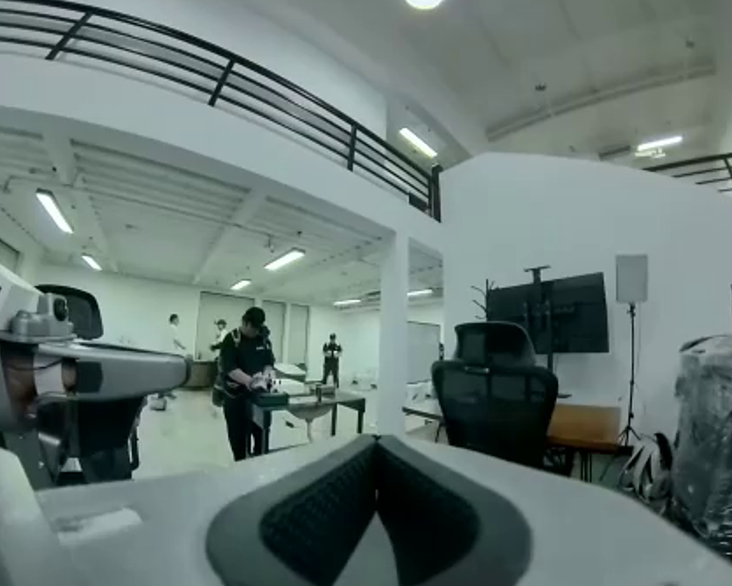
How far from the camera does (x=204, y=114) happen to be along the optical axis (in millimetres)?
1614

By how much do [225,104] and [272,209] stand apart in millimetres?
1207

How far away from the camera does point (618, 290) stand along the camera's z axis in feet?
5.238

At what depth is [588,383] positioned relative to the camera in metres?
1.786

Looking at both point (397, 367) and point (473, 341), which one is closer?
point (473, 341)

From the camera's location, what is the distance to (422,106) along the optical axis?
3836mm

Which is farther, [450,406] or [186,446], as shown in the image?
[186,446]

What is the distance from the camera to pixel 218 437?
2908 mm

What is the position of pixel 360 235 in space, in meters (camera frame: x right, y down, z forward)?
(-0.075, -0.786, 3.596)

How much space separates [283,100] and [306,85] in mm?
543

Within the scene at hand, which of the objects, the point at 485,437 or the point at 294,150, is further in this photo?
the point at 294,150

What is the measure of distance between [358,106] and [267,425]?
3.811 metres

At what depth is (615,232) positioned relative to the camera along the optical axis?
1.903 meters

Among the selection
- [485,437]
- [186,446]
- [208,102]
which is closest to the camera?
[485,437]

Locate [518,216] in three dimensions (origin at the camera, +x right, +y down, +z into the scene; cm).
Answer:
(173.1, -88.2, 269.3)

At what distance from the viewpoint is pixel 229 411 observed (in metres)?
1.999

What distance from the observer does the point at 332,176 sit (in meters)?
2.359

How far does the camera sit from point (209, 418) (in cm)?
359.5

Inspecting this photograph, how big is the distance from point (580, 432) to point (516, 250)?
232.0 centimetres

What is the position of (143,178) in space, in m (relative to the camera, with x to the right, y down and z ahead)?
(-2.208, -1.141, 2.083)

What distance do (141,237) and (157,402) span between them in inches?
105.34

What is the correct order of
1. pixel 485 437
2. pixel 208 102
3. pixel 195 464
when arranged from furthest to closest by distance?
pixel 195 464 → pixel 208 102 → pixel 485 437

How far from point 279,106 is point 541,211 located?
9.722ft
